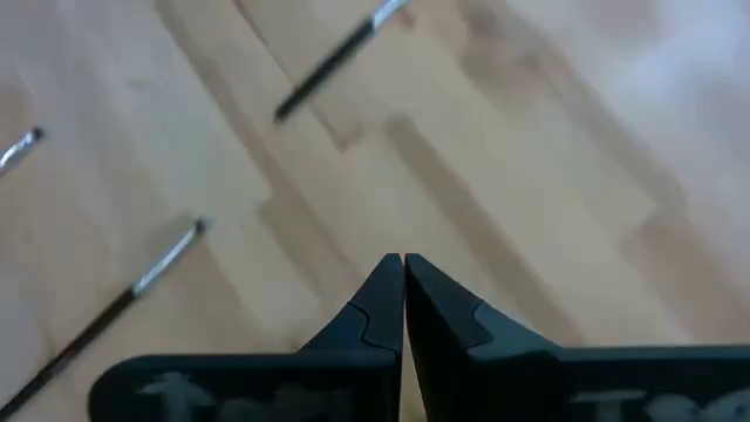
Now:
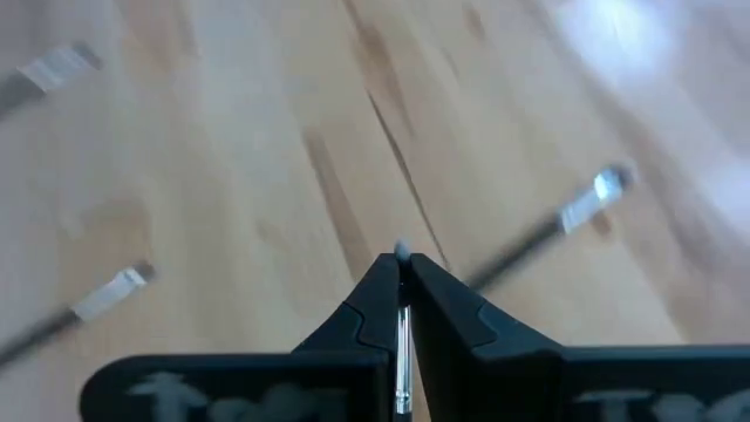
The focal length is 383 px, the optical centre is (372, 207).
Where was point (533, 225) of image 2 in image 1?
[355, 31]
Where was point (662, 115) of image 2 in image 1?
out of view
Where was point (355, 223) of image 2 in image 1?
[212, 63]
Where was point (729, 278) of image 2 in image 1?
[506, 35]
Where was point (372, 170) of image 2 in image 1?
[218, 20]
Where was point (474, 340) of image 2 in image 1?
on the gripper
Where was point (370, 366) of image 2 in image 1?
on the gripper
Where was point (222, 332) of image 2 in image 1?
[122, 165]
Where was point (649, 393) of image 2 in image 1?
on the gripper
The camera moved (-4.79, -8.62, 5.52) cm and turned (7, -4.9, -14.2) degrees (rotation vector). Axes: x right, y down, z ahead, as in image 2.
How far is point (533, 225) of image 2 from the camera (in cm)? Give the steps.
Match in image 1: (355, 31)
Lens distortion: small
Without the rotation = (355, 31) rotated by (-7, 4.9, 14.2) degrees = (424, 89)
Shift in y = 89 − 225 = -136 px
Pixels from centre = 89 − 207 = -118 px
Depth = (focal length × move down − pixels from centre × move ahead) / shift = (383 × (-8.62) − (-118) × 5.52) / (-136) = (-3301.46 − (-651.36)) / (-136) = -2650.1 / (-136) = 19.5 cm
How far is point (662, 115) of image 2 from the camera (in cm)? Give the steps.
Match in image 1: out of view, so can't triangulate
Depth ≈ 21.6 cm
